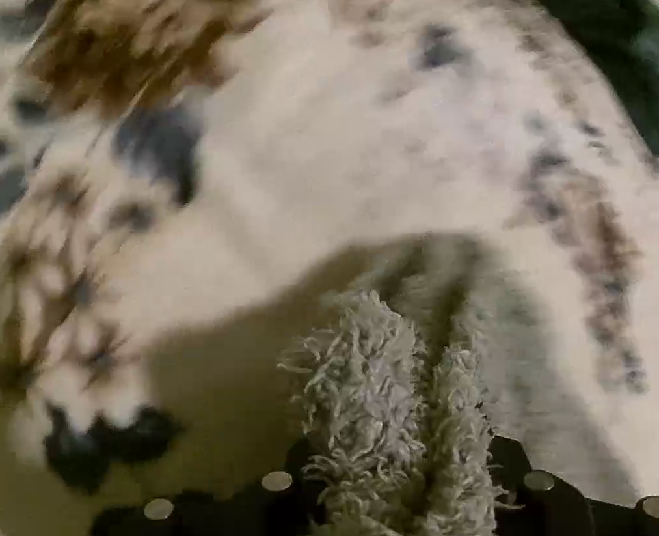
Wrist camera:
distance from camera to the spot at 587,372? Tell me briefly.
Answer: Roughly 20.0 cm.
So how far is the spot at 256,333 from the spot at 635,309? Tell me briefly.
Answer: roughly 32.3 cm
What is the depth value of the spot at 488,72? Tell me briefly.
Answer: 31.5 cm or so.
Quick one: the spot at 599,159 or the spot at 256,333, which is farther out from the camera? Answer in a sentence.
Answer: The spot at 599,159, it's more distant.
